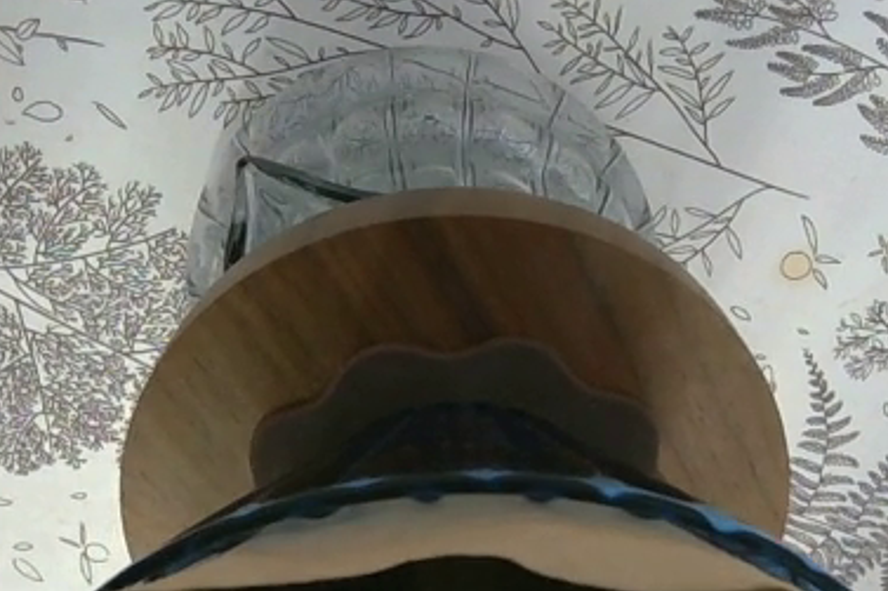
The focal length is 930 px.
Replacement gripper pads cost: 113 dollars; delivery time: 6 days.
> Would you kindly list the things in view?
There is a patterned clear glass vessel, a round wooden piece, a dark curved object with a bluish edge and a pale inside, and a white surface printed with plants.
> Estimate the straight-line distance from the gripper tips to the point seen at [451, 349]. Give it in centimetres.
3.4 cm
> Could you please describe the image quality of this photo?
The image is somewhat soft and grainy, though the main shapes are still easy to make out.
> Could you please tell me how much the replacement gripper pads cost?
The replacement gripper pads cost 113 dollars.
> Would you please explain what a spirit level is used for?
A spirit level is used to check whether a surface is perfectly horizontal or vertical.
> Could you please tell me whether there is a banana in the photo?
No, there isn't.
